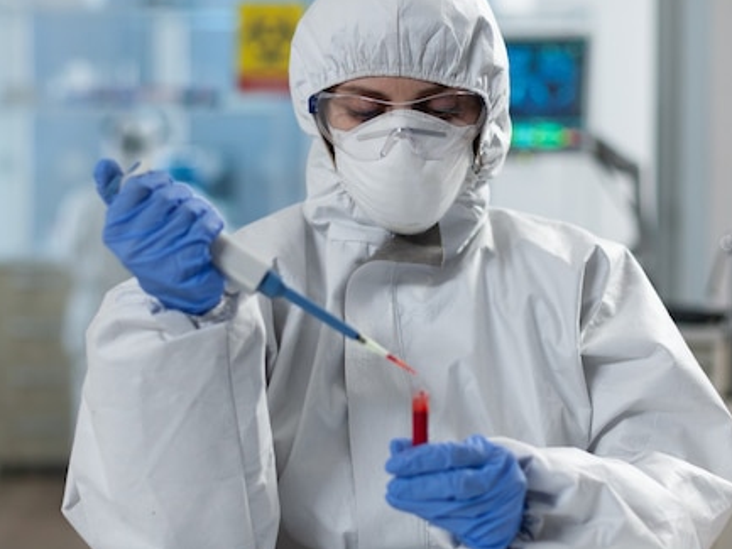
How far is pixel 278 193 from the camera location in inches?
215

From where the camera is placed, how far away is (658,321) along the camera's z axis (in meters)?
1.33

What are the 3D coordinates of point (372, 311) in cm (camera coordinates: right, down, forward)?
(1, 4, 135)

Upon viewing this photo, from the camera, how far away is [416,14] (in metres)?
1.31

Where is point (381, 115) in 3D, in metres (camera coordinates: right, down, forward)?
(0.02, -0.16, 1.33)

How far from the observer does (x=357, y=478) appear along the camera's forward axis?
131 cm

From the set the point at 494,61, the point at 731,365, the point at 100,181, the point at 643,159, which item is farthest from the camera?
the point at 643,159

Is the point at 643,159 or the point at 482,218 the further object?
the point at 643,159

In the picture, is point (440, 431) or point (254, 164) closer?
point (440, 431)

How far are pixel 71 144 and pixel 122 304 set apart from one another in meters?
4.49

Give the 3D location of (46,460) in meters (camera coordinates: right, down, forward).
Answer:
(-1.29, 0.75, 5.41)

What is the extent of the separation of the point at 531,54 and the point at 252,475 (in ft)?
12.5

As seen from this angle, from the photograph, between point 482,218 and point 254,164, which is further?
point 254,164

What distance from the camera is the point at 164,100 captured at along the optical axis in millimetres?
5367

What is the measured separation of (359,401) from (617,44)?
473 centimetres

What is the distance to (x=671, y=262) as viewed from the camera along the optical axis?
4479 mm

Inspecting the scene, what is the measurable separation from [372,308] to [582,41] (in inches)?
144

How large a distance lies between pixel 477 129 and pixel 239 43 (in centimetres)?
412

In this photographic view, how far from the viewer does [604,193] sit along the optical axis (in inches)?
211

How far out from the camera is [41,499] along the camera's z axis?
4973mm

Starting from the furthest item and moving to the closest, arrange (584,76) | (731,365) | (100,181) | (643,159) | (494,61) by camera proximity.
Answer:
(643,159) > (584,76) > (731,365) > (494,61) > (100,181)

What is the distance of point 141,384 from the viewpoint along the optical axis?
114 centimetres

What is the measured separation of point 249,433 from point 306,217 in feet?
0.99
